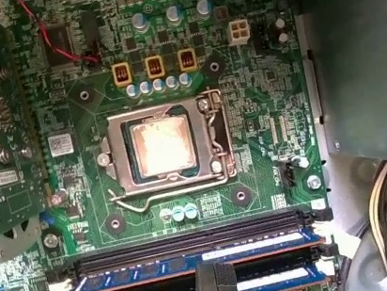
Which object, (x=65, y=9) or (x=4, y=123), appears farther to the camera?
(x=65, y=9)

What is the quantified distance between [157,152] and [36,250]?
92 millimetres

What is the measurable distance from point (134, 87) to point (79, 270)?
10.9 cm

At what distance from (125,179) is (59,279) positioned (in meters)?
0.07

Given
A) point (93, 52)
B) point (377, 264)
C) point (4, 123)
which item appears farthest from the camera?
point (377, 264)

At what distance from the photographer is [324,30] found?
0.20m

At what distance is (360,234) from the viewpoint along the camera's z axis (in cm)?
22.4

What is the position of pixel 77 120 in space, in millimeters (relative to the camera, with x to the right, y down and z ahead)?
(-66, -14, 211)

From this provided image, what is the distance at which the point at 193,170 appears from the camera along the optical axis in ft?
0.69

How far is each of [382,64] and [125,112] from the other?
129mm

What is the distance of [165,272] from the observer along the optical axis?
0.621 ft

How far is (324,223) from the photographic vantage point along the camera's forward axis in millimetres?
201

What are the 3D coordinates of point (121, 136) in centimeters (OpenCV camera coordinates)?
(-4.0, -0.5, 20.8)

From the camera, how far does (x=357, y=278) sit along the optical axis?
0.23m

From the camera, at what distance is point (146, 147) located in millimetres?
208

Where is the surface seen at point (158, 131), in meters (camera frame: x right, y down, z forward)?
(-0.020, -0.008, 0.208)

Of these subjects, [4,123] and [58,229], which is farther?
[58,229]

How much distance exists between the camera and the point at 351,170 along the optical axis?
22.9 centimetres

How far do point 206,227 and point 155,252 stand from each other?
33 millimetres

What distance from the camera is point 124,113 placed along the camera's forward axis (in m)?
0.21

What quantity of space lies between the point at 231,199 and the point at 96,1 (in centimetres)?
13.4

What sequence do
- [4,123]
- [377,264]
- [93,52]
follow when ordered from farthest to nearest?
1. [377,264]
2. [93,52]
3. [4,123]

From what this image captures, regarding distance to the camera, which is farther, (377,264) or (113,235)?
(377,264)
